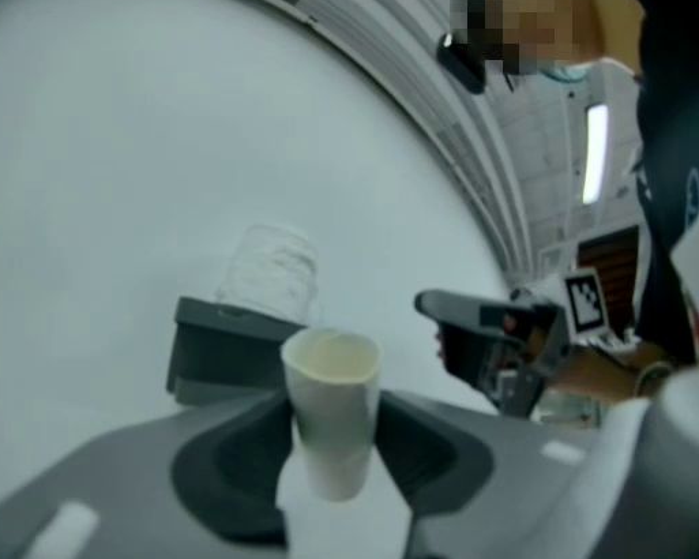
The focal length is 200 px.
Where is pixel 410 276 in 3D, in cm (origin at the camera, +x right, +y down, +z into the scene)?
(17.6, -1.0, 58.4)

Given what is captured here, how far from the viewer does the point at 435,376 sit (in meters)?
0.56

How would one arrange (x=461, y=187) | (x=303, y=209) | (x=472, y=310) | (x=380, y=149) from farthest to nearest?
(x=461, y=187) → (x=380, y=149) → (x=303, y=209) → (x=472, y=310)

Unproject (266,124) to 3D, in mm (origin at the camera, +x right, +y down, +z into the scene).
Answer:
(-168, -330, 357)

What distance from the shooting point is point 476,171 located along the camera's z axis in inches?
64.31

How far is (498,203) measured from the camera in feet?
6.41

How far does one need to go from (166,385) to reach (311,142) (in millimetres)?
539

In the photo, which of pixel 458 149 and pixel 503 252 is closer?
pixel 458 149

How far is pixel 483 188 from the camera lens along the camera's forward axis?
5.961 feet

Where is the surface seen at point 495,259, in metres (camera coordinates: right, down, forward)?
(1.939, -0.277, 2.467)

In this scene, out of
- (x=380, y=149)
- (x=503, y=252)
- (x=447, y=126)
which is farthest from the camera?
(x=503, y=252)

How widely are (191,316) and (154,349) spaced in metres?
0.10

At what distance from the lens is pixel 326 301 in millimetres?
346

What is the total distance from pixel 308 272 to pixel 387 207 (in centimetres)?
45.9

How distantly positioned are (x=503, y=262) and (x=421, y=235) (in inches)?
136.14

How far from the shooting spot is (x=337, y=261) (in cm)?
39.2

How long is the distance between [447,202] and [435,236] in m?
0.56

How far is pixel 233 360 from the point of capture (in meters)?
0.21

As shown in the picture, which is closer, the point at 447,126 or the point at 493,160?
the point at 447,126

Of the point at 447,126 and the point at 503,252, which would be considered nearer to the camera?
the point at 447,126

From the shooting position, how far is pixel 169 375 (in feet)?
0.53

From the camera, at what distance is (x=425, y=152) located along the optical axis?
49.80 inches

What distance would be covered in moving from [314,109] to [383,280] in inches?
20.60
